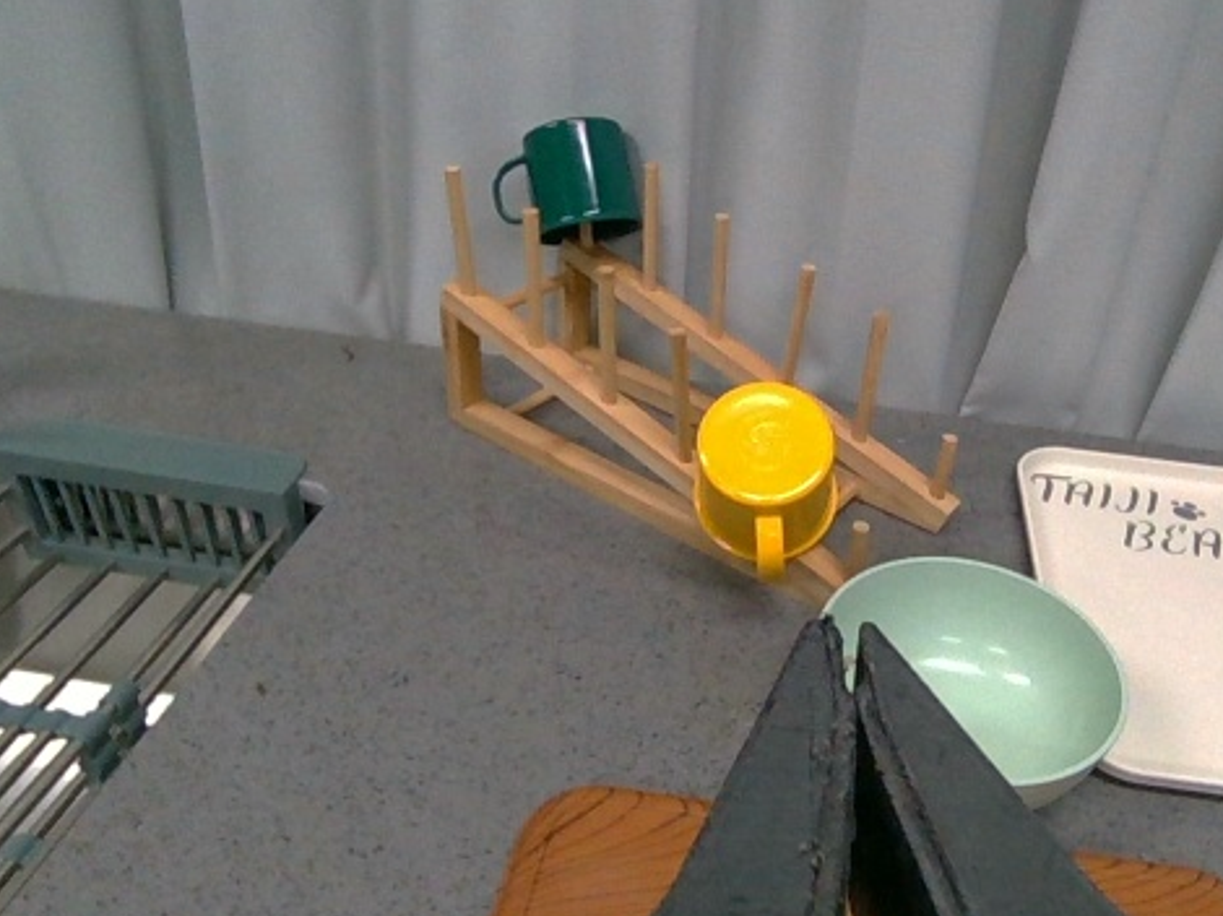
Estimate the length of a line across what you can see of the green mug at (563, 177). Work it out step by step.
Physical size: about 7.2 cm
Edge pixels: (558, 121), (569, 235)
Apparent size = sqrt((569 - 558)^2 + (235 - 121)^2) = 115 px
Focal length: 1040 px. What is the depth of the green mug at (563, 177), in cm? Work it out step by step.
Depth = focal length * physical size / apparent size = 1040 * 7.2 / 115 = 65.1 cm
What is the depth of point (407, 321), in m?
0.79
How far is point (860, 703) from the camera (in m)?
0.09
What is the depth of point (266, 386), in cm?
72.9
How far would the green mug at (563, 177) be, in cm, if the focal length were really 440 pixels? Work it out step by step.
Depth = focal length * physical size / apparent size = 440 * 7.2 / 115 = 27.5 cm
